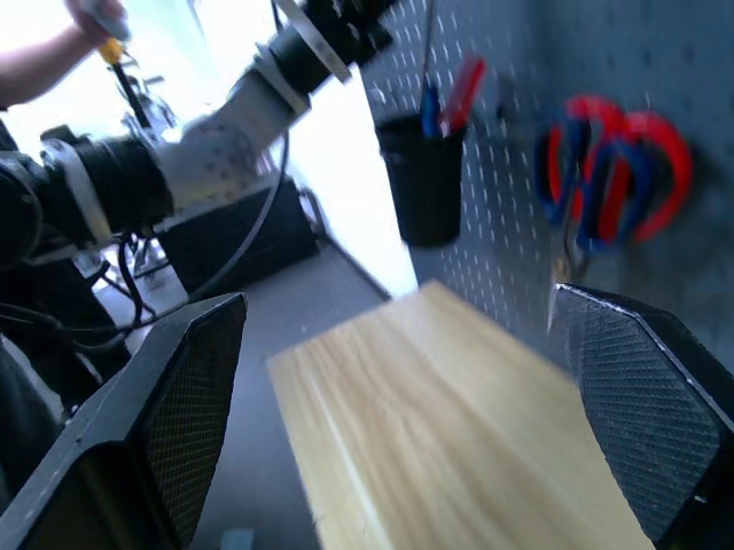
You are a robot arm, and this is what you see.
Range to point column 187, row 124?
31.5cm.
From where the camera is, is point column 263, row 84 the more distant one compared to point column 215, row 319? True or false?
True.
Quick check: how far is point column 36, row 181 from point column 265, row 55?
16.3cm.
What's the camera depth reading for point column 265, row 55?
30.2cm.
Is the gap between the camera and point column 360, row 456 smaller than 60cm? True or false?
True.
